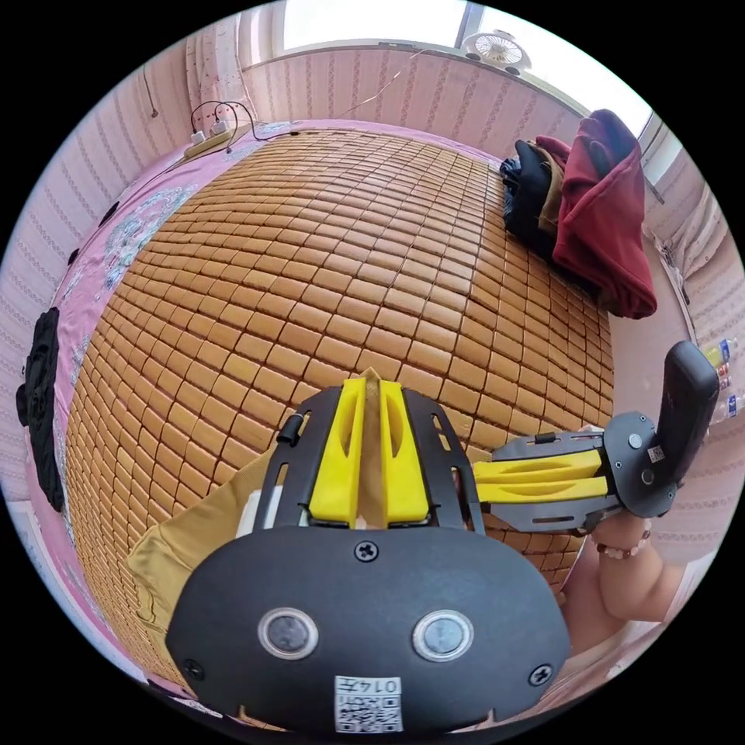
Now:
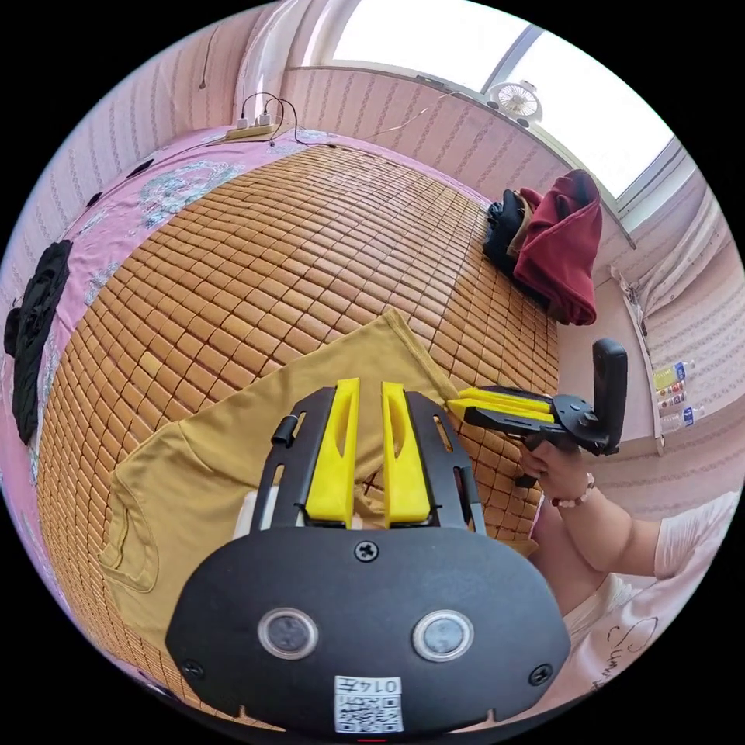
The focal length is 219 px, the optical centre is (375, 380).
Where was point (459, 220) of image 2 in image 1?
[466, 188]
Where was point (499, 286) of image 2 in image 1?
[534, 275]
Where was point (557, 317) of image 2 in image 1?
[609, 308]
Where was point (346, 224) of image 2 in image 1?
[303, 228]
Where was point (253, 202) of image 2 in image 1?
[196, 231]
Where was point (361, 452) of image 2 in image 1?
hidden
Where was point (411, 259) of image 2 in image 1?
[400, 260]
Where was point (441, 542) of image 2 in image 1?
on the gripper
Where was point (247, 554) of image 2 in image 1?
on the gripper
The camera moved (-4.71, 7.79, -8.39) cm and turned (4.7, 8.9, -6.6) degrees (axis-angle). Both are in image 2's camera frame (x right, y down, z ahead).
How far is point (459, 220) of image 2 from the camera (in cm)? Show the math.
Match in image 1: (466, 188)
Lens distortion: too large to triangulate
Depth by eye ≈ 38.1 cm
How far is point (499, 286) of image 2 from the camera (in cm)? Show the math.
Match in image 1: (534, 275)
Lens distortion: too large to triangulate
Depth by eye ≈ 32.8 cm
